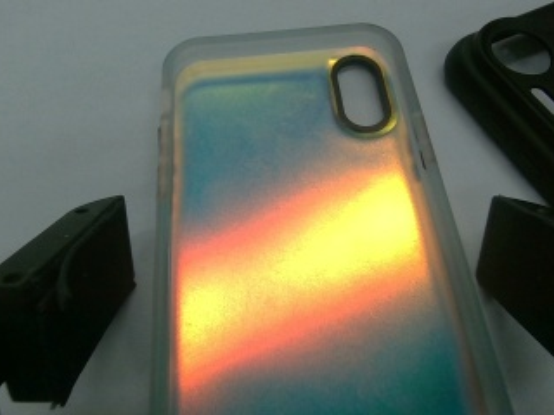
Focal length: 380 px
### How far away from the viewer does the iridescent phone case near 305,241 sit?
10.1 cm.

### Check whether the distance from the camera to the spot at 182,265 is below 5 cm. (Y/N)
N.

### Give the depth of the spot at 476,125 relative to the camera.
11.8 cm.

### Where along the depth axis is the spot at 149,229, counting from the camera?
10.2 cm.

